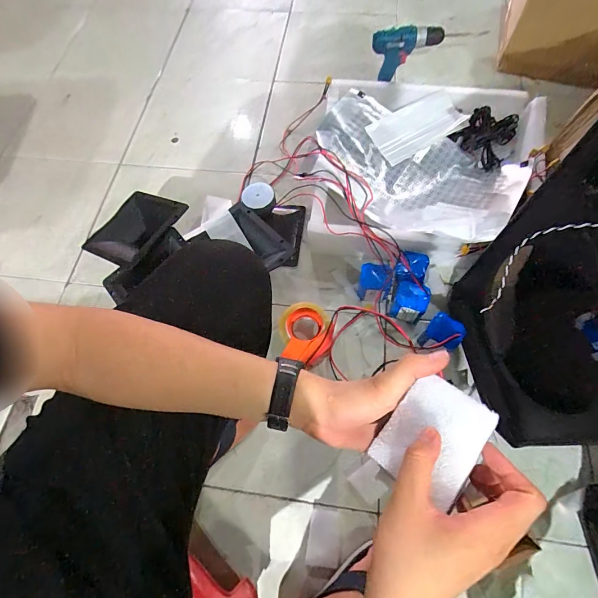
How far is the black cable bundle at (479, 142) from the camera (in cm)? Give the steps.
Endpoints: (518, 115), (474, 161)
Real span ≈ 17.3 cm
Span in the image = √((518 − 474)² + (161 − 115)²) = 64 px
Focal length ≈ 350 px
Distance from the camera = focal length × real span / span in the image = 350 × 17.3 / 64 = 94.6 cm
